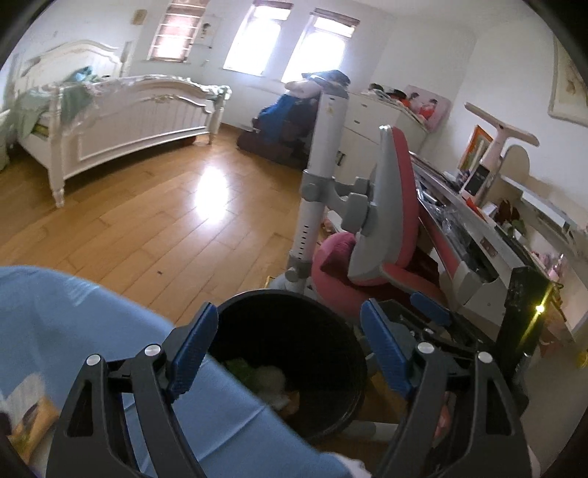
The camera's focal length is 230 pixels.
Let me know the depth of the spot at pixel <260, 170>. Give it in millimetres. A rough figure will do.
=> 2172
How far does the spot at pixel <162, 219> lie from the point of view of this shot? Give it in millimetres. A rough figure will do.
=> 1108
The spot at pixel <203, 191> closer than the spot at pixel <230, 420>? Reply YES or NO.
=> NO
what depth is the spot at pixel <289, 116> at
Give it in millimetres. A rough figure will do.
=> 2168
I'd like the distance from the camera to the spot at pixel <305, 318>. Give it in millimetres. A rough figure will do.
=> 433
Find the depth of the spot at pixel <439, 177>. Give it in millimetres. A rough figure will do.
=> 831
